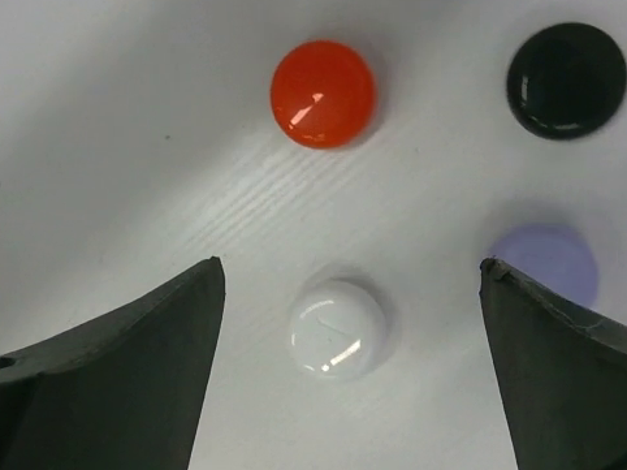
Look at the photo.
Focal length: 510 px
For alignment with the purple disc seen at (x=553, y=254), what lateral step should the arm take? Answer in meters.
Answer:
Probably 0.085 m right.
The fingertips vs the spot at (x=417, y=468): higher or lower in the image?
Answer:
In the image, the fingertips appear higher than the spot at (x=417, y=468).
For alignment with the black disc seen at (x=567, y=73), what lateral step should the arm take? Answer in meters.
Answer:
Probably 0.088 m right.
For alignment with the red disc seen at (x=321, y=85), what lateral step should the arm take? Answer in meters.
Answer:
Probably 0.013 m left.
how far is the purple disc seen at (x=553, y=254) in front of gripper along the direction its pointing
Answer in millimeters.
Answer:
39 mm ahead.
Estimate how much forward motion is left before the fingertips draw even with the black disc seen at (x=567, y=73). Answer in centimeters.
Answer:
9.2 cm more.
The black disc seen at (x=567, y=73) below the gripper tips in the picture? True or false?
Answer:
False.
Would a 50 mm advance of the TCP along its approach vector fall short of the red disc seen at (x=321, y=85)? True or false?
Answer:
True
